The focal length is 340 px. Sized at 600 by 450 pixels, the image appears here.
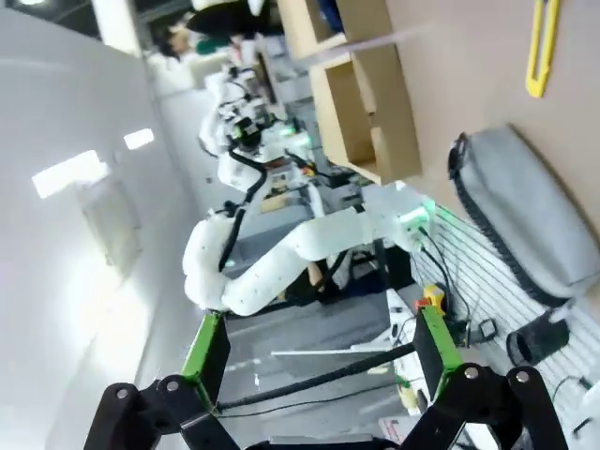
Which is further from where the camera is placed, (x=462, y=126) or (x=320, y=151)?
(x=320, y=151)

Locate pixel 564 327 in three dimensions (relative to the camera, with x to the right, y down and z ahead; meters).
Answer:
(0.468, 0.169, 0.457)

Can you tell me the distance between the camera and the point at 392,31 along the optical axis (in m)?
0.495

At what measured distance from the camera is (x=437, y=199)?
576 mm

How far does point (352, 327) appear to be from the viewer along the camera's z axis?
3.913 metres

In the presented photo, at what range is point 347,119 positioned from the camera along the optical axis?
723 millimetres

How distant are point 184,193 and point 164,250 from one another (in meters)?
2.137

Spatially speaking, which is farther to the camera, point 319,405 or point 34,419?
point 319,405

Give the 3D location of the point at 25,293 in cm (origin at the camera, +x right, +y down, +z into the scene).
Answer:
(-155.6, 35.2, 147.4)

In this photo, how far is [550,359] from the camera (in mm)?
514

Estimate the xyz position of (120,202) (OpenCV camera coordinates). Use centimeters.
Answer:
(-184.2, -30.7, 317.9)

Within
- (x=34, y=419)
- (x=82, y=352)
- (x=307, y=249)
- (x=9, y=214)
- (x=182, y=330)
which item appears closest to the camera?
(x=307, y=249)

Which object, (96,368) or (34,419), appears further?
(96,368)

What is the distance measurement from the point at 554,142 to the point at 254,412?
11.793 feet

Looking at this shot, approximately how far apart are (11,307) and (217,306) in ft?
4.473

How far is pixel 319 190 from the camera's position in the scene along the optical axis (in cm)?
259.4

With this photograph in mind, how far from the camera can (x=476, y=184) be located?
312 millimetres

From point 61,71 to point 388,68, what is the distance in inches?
125.85

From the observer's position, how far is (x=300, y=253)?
92.5 centimetres

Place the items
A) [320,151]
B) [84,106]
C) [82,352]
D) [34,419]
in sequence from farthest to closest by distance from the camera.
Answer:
[84,106] > [320,151] > [82,352] > [34,419]

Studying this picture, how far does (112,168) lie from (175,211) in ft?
6.278

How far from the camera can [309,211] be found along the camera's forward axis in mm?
3131

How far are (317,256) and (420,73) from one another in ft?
1.811
